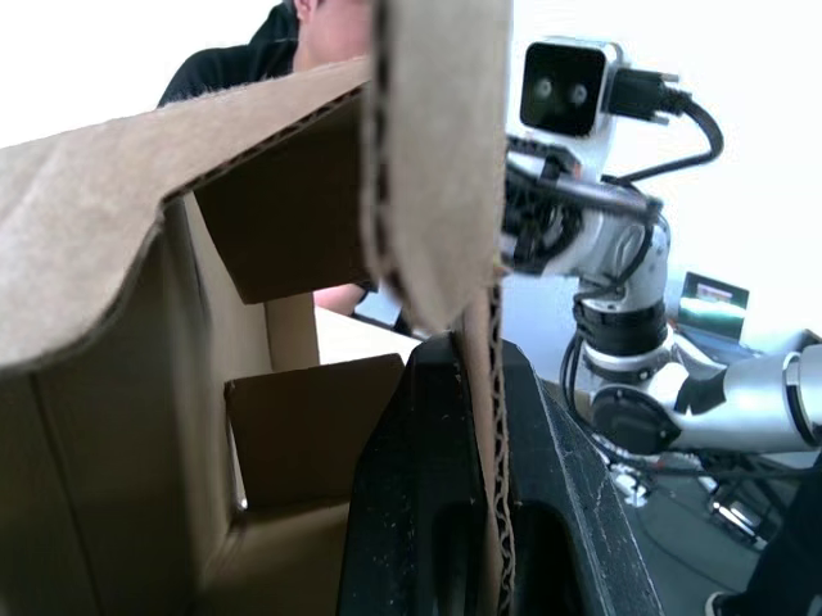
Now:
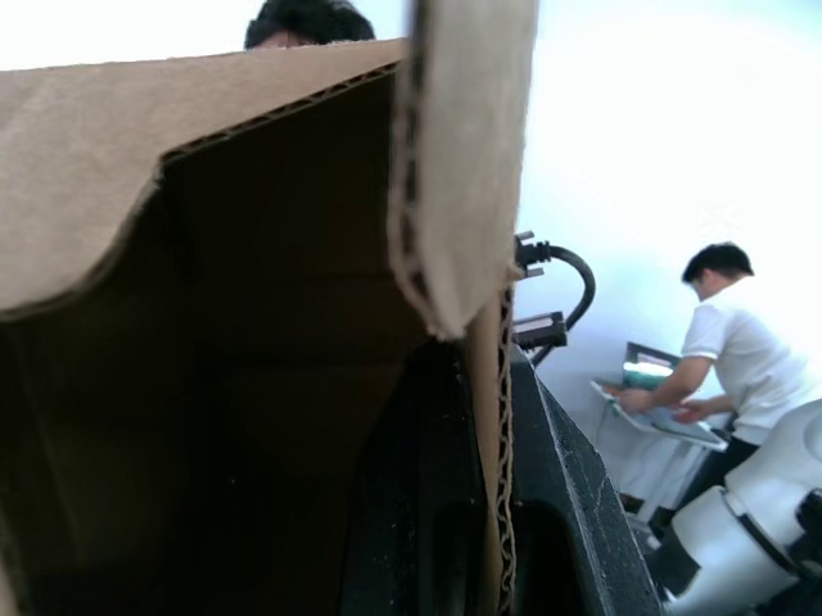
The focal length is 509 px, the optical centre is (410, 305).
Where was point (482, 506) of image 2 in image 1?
on the gripper
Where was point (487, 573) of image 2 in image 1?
on the gripper
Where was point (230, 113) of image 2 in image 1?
on the gripper
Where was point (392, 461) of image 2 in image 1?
on the gripper
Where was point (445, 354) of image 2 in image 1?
on the gripper
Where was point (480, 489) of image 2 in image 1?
on the gripper
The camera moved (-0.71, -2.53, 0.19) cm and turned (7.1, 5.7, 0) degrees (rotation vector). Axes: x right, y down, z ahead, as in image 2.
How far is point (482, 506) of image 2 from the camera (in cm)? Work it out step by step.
In image 1: it moves with the camera, so can't triangulate
Depth by eye ≈ 6.0 cm
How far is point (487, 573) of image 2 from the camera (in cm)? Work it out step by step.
In image 1: it moves with the camera, so can't triangulate
Depth by eye ≈ 6.1 cm
